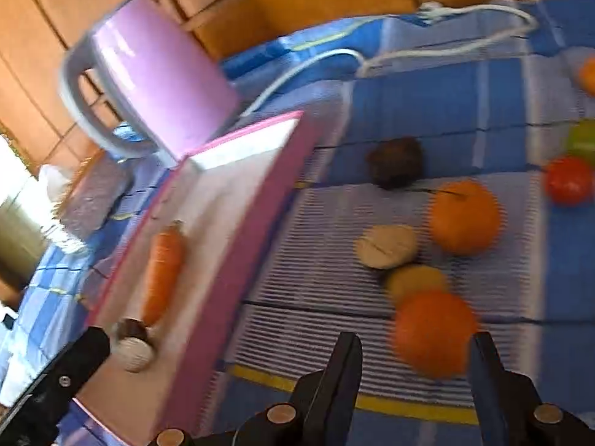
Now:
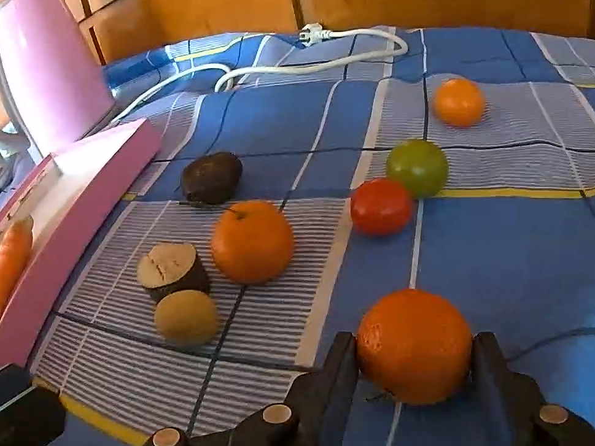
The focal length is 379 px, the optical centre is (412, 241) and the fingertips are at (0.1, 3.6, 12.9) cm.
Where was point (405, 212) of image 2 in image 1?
[590, 183]
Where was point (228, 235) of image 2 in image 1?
[448, 215]
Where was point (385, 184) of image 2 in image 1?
[572, 160]
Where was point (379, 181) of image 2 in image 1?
[565, 157]
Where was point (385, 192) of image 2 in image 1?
[573, 167]
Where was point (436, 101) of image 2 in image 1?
[582, 77]
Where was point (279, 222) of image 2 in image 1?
[488, 199]
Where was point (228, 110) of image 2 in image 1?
[383, 96]
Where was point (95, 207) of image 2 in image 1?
[273, 198]
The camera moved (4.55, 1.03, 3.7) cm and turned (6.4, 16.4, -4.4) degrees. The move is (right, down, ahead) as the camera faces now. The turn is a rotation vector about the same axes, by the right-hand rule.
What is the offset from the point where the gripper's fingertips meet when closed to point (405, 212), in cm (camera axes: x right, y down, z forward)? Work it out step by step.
Match in image 1: (590, 183)
Lens distortion: too large to triangulate
Depth by eye ≈ 17.7 cm
Right of the camera = (x - centre x) * depth / focal length = (405 - 412) * 17.7 / 379 = -0.3 cm
Down from the camera = (y - centre y) * depth / focal length = (212 - 241) * 17.7 / 379 = -1.4 cm
From the fingertips = (right, down, depth) - fingertips = (-0.3, -1.4, 17.7) - (0.1, 3.6, 12.9) = (-0.4, -5.0, 4.8) cm
Would closing now pinch that exact spot? no
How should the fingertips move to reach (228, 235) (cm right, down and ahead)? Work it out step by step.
Match in image 1: (448, 215)
Lens distortion: too large to triangulate
Depth by eye ≈ 15.2 cm
Right of the camera ≈ -8.1 cm
Down from the camera ≈ -0.3 cm
From the fingertips = (right, down, depth) - fingertips = (-8.1, -0.3, 15.2) - (0.1, 3.6, 12.9) = (-8.2, -3.9, 2.3) cm
Would closing now pinch that exact spot? no
